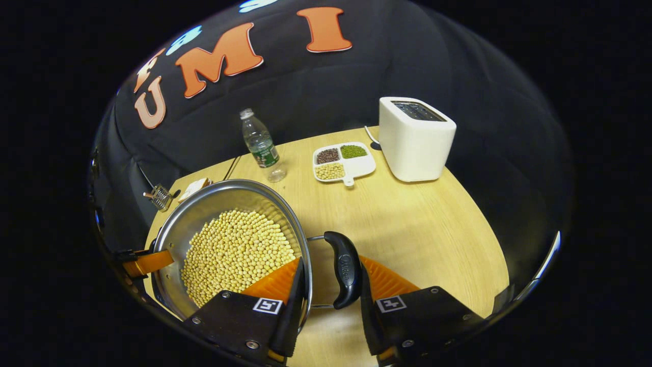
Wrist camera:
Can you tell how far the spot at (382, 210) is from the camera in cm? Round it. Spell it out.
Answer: thirty centimetres
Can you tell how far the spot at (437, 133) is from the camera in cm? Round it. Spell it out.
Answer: twenty-one centimetres
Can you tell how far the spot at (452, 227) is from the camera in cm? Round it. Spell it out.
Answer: twenty-three centimetres
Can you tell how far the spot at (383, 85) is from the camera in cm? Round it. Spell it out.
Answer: forty-six centimetres
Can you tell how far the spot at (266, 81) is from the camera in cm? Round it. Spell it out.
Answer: forty-two centimetres
